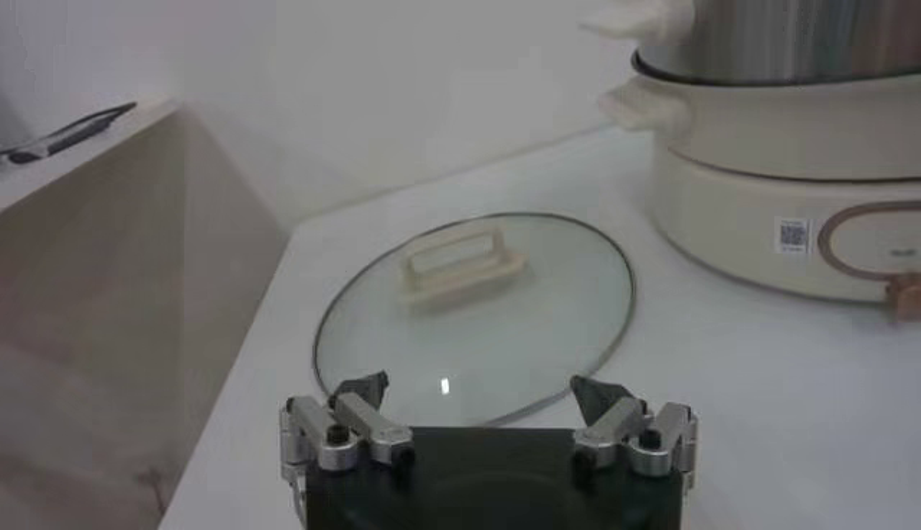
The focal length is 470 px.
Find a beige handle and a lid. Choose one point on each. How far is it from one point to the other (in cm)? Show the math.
Beige handle: pixel (433, 284), depth ≈ 39.5 cm
Lid: pixel (487, 311), depth ≈ 39.9 cm
Difference in the image plane ≈ 5.0 cm
Depth difference = 39.9 - 39.5 = 0.4 cm
Straight-line distance = √(difference in the image plane² + depth difference²) = √(5.0² + 0.4²) = 5.0 cm
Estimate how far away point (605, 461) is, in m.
0.15
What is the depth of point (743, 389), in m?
0.28
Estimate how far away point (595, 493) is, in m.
0.13
